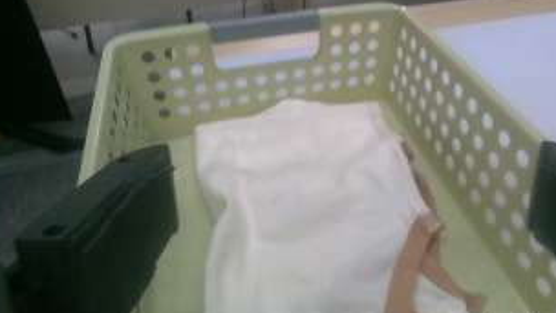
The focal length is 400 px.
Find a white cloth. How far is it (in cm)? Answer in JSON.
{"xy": [306, 172], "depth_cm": 26.3}
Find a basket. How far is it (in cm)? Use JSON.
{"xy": [171, 88], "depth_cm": 28.3}
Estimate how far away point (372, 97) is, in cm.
34.0
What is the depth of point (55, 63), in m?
1.48
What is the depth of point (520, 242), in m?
0.21
